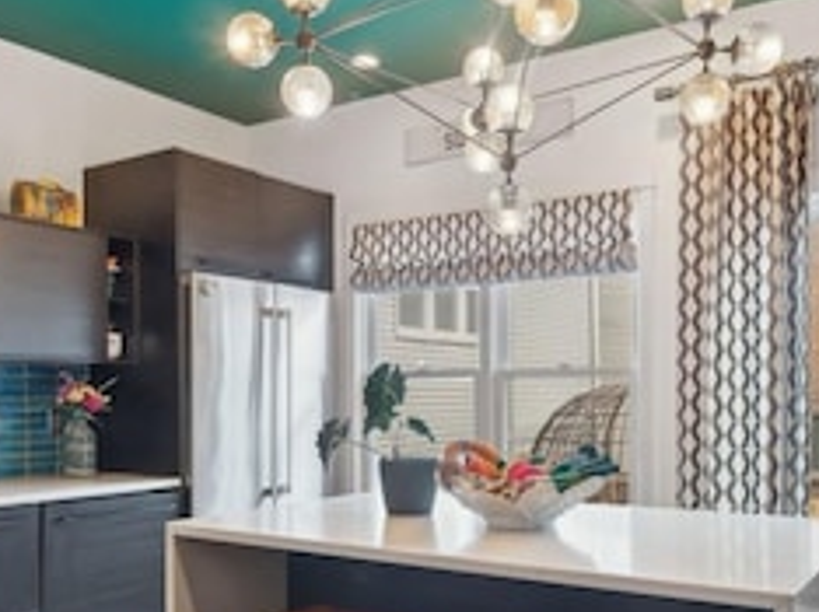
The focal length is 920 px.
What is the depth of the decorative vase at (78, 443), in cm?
403.9
